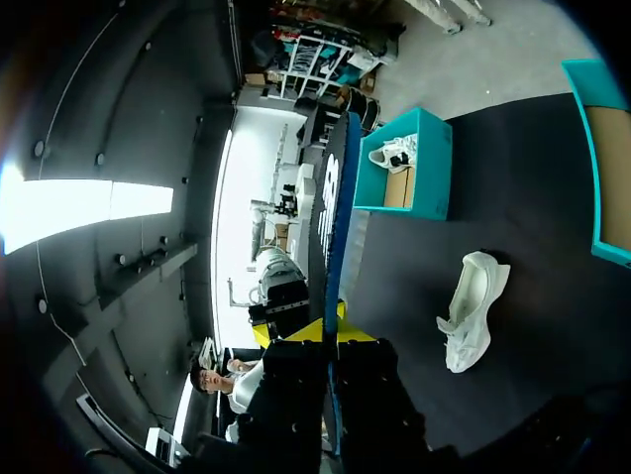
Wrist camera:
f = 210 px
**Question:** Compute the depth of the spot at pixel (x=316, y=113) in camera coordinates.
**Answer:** 10.2 ft

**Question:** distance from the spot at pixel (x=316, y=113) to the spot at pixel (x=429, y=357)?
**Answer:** 11.9 ft

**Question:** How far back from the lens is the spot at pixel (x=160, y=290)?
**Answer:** 11.0 ft

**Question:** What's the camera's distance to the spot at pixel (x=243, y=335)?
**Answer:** 16.7 ft

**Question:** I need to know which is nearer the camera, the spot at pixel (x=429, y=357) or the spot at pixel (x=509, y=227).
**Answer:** The spot at pixel (x=509, y=227)

